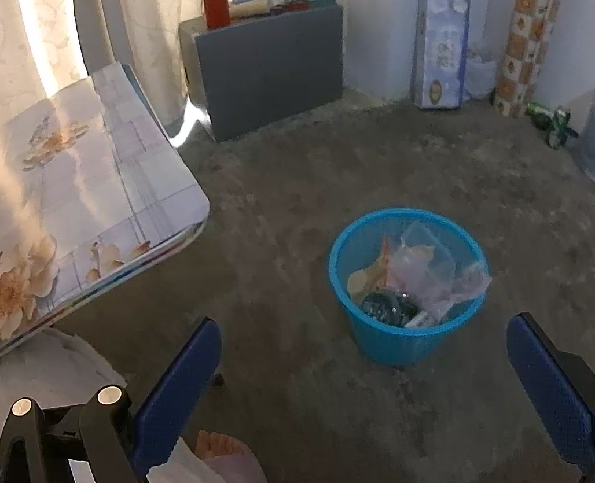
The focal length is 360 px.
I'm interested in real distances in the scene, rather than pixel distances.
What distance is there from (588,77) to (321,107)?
1073 millimetres

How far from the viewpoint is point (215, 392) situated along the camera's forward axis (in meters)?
0.642

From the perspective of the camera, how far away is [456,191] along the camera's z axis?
933mm

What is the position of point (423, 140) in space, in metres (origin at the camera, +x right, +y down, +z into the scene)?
(0.421, -0.342, 1.114)

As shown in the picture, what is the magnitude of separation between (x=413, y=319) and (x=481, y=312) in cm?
27.8

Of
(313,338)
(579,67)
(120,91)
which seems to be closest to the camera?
(120,91)

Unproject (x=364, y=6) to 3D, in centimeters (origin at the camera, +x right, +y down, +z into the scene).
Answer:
(22.0, -89.6, 112.9)

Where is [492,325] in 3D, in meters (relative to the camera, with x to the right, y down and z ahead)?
(0.404, 0.185, 0.655)

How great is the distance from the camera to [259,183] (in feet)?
3.393

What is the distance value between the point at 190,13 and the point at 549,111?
4.788 ft

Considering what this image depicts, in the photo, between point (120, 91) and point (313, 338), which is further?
point (313, 338)

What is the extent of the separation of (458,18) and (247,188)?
95.2 cm

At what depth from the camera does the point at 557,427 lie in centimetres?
6.0

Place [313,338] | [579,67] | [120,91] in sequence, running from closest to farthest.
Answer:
[120,91] < [313,338] < [579,67]

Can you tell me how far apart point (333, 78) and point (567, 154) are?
949 millimetres

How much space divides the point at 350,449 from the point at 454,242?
16.28 inches

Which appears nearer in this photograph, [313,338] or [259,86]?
[313,338]

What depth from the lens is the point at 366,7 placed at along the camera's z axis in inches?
44.37

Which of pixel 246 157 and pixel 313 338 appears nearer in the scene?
pixel 313 338

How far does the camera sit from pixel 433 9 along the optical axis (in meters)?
0.987

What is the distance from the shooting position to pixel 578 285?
0.671 metres

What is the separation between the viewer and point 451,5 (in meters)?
0.967

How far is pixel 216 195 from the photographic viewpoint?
1.015 metres
